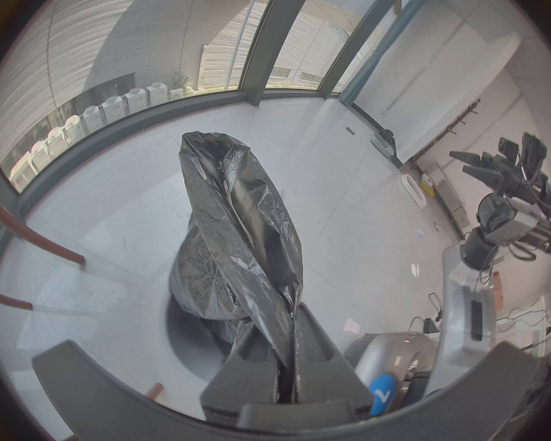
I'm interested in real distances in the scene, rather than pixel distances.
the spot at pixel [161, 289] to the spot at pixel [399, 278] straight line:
113 centimetres
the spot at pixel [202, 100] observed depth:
72 centimetres
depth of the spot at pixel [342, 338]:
48 centimetres
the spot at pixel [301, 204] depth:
71 centimetres
